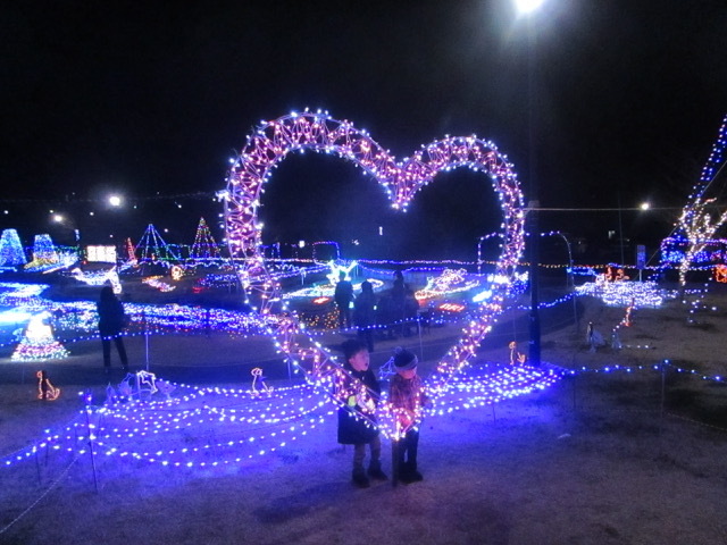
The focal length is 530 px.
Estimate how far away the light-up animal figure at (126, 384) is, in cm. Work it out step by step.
Endpoints: (127, 372), (126, 400)
Real span ≈ 39.7 cm
Span in the image = √((127 - 126)² + (400 - 372)²) = 28 px
Depth = focal length · real span / span in the image = 530 · 39.7 / 28 = 751.5 cm
